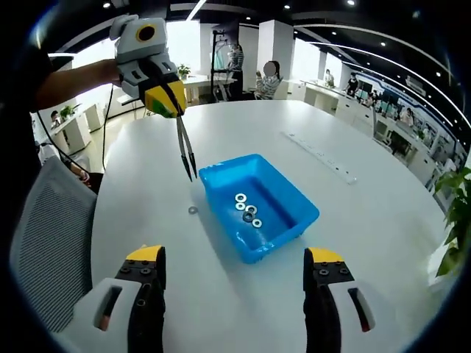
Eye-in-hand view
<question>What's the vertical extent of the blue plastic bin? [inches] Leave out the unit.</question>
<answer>2.1</answer>
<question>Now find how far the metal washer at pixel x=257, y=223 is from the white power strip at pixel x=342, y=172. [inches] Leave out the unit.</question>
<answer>11.7</answer>
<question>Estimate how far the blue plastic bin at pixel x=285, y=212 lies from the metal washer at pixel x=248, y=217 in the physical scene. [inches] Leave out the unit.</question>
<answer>2.5</answer>
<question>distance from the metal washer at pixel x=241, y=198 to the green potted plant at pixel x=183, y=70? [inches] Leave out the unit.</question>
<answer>124.2</answer>
